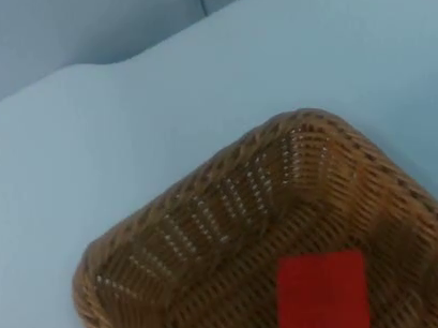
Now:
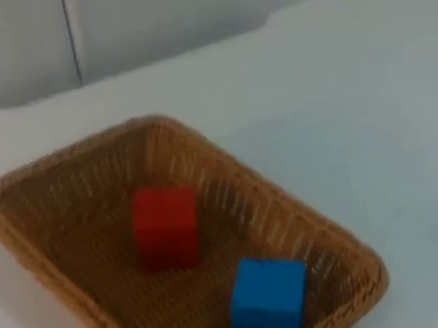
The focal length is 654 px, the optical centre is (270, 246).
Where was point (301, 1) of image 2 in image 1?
out of view
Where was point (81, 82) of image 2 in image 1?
[204, 8]
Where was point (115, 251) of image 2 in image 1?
[254, 325]
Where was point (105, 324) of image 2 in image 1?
out of view
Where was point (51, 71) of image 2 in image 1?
out of view
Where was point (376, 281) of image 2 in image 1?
out of view
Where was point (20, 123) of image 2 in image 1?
[129, 90]
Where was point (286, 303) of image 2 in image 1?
out of view
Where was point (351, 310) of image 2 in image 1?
out of view
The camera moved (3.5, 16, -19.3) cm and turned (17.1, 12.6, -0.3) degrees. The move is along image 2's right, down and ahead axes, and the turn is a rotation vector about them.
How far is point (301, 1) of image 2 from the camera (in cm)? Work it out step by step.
Match in image 1: out of view, so can't triangulate
Depth ≈ 93.6 cm
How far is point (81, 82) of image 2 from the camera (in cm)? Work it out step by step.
Match in image 1: (204, 8)
Lens distortion: small
Without the rotation = (204, 8) rotated by (-17.1, -12.6, 0.3) degrees = (62, 207)
Parallax in y = 207 − 82 = 125 px
Pixels from centre = 207 − 246 = -39 px
Depth = (focal length × move down − pixels from centre × move ahead) ÷ parallax = (654 × 16 − (-39) × (-19.3)) ÷ 125 = (10464 − 752.7) ÷ 125 = 9711.3 ÷ 125 = 77.7 cm
